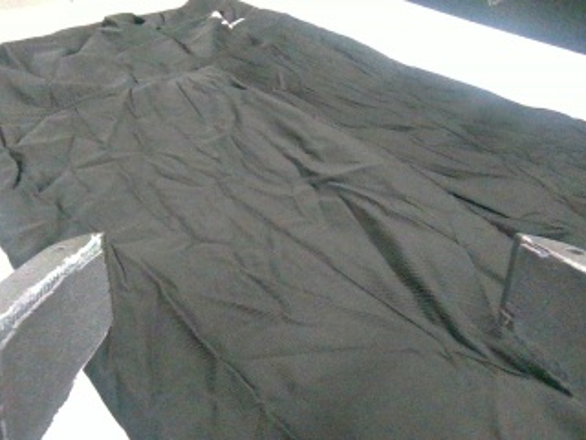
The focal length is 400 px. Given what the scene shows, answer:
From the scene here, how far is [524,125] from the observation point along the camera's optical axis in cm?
30.8

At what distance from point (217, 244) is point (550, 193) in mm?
203

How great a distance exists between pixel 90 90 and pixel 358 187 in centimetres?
18.9

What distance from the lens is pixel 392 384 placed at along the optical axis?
5.78 inches

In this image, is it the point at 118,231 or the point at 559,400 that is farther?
the point at 118,231

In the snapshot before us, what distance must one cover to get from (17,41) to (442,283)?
1.186ft

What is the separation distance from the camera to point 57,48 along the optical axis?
30.2cm

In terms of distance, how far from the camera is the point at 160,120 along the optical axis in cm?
24.5

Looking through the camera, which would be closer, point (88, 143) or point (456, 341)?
point (456, 341)

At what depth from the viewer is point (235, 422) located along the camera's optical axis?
0.13m

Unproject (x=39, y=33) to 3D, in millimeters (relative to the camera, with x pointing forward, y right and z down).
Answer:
(327, -220, -161)

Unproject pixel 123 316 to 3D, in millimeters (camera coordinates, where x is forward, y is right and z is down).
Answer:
(148, -65, 37)

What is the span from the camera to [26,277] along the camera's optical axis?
0.07m

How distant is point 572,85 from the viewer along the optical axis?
383 mm

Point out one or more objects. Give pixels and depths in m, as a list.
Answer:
- cloth [295, 275]: 0.176 m

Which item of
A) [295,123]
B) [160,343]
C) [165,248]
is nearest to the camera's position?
[160,343]

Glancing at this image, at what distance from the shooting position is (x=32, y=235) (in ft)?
0.55

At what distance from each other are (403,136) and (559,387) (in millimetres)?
170
